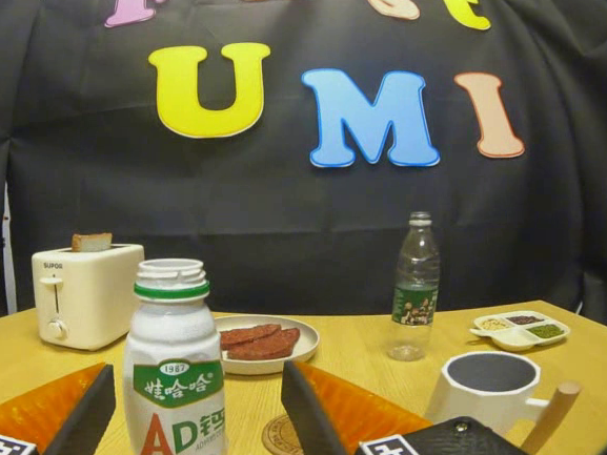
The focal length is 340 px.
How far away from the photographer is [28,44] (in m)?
0.746

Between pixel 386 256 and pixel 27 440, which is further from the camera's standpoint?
pixel 386 256

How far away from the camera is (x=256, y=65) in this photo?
82.7 centimetres

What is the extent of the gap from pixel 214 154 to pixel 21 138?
0.636 metres

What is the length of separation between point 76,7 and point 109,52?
13.27 inches

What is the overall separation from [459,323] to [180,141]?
80.9cm

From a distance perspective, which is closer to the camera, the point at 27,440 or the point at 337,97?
the point at 27,440

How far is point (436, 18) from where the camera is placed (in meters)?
0.853

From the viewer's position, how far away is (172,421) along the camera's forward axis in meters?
0.134

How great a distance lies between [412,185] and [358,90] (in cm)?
30.9

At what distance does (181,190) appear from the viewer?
81.1 cm

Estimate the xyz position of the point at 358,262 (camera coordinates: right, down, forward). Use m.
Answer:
(0.137, 0.095, 0.839)

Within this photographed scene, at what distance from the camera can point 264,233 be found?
0.825 m

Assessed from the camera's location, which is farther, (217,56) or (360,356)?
(217,56)

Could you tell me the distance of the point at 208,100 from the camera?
2.683ft

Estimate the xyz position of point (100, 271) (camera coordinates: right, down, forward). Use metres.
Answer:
(-0.287, 0.074, 0.429)

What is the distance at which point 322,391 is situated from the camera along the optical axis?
12.6cm

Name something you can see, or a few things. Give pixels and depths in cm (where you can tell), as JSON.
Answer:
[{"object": "cream toaster", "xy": [85, 295], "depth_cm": 40.1}, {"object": "round coaster", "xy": [284, 438], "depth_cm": 25.3}, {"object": "white cup", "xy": [487, 393]}, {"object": "small divided dish", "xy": [519, 330]}, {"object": "clear water bottle", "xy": [415, 288]}, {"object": "plate", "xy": [305, 347]}]
